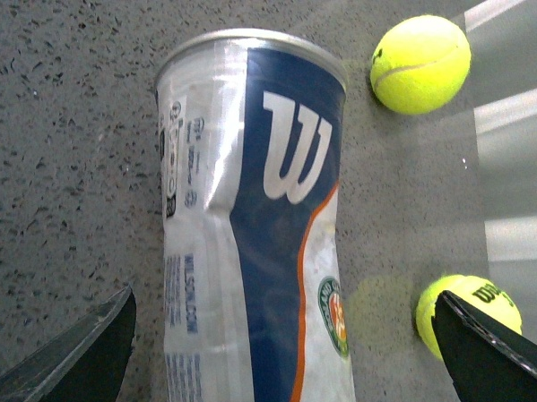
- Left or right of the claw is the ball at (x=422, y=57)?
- Right.
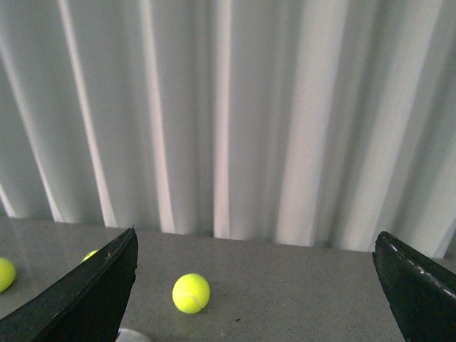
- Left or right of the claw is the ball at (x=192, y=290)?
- Left.
